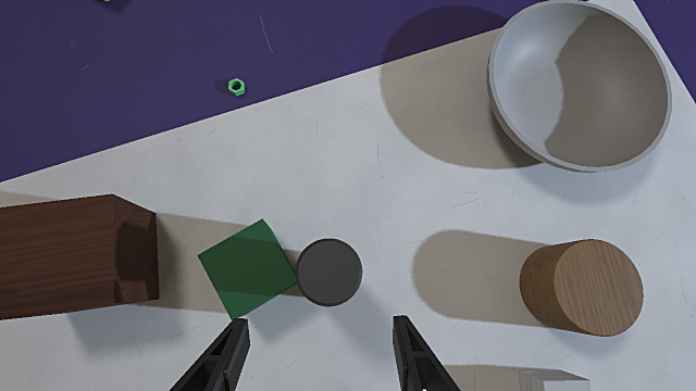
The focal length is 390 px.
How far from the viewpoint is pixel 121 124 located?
10.09 inches

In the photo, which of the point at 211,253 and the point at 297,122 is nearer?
the point at 211,253

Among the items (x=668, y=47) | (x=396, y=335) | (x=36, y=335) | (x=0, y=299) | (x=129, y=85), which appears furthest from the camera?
(x=668, y=47)

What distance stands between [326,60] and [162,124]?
0.120 m

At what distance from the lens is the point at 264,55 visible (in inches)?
10.84

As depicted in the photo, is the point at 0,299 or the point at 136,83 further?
the point at 136,83

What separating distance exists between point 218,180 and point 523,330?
217 millimetres

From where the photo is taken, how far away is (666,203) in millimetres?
272

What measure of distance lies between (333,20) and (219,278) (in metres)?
0.200

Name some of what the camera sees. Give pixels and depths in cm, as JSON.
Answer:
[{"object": "cylinder", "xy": [328, 272], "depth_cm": 15.6}, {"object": "block", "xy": [248, 268], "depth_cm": 20.4}, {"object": "bowl", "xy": [579, 87], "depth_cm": 28.3}, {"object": "cube", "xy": [76, 255], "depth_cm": 18.5}, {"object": "nut", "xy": [236, 83], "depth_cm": 26.7}]

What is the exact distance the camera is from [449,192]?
26.2cm

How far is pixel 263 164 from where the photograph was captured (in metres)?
0.257

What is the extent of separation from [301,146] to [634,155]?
0.695 ft

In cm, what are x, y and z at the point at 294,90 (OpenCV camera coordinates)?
(-3.8, -7.3, 27.1)

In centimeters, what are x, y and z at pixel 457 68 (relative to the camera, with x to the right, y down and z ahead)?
(8.0, -9.2, 28.4)

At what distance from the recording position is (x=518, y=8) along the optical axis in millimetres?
300

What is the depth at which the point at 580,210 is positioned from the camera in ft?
0.873

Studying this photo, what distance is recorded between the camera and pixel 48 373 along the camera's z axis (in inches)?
8.67
